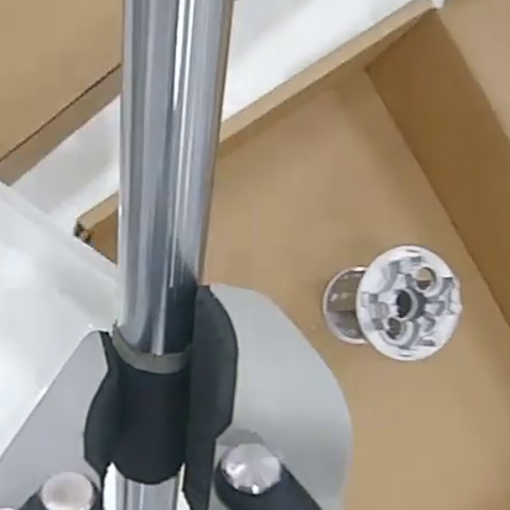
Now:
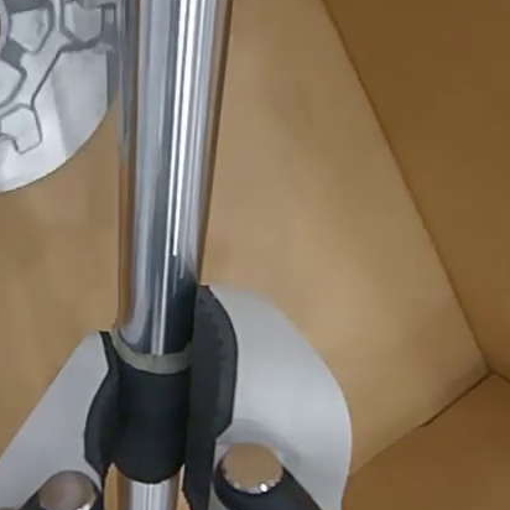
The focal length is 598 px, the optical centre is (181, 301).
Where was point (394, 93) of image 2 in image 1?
out of view
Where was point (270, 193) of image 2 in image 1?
[474, 358]
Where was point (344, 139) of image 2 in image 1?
[506, 333]
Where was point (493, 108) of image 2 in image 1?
out of view
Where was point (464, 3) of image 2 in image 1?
out of view
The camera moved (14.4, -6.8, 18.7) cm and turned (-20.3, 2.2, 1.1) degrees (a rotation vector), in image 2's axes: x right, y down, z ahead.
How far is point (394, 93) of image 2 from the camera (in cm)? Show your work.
Same point in image 1: out of view, so can't triangulate
Depth ≈ 15.9 cm
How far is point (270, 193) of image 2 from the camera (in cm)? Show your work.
Same point in image 1: (474, 358)
Lens distortion: too large to triangulate
Depth ≈ 18.0 cm
